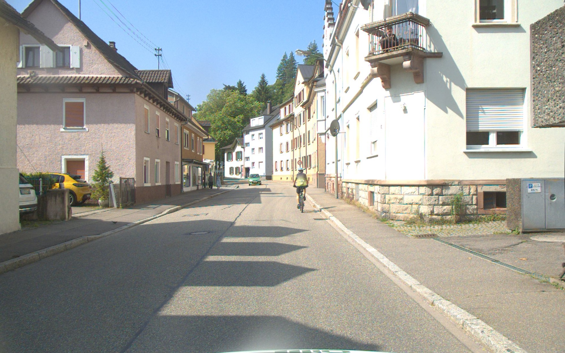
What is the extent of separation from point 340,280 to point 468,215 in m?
8.16

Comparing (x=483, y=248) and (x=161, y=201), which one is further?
(x=161, y=201)

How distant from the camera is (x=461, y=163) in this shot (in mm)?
13938

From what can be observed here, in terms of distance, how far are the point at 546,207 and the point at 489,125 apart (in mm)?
3967

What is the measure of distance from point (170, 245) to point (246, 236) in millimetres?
1954

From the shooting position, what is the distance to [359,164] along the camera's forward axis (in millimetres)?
20600

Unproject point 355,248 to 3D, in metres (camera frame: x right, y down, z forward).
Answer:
(1.44, 1.50, 10.06)

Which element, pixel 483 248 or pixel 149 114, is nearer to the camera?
pixel 483 248

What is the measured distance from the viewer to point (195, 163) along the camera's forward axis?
1680 inches

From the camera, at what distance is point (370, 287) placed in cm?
661

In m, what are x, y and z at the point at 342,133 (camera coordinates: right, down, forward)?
(2.93, -2.06, 25.30)

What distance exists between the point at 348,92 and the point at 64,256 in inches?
660

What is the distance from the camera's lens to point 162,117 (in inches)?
1152

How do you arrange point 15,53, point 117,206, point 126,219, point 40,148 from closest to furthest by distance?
point 15,53 → point 126,219 → point 117,206 → point 40,148

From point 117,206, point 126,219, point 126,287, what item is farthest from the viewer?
point 117,206

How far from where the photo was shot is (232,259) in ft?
28.4

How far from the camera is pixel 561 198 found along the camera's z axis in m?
10.8

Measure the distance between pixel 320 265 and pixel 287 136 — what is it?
68.7 m

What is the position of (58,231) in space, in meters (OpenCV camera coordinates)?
(-6.45, 1.55, 13.39)

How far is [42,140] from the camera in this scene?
22787 millimetres

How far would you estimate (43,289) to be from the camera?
268 inches

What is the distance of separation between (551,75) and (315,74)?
50.6 metres

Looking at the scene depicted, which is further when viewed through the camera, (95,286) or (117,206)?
(117,206)
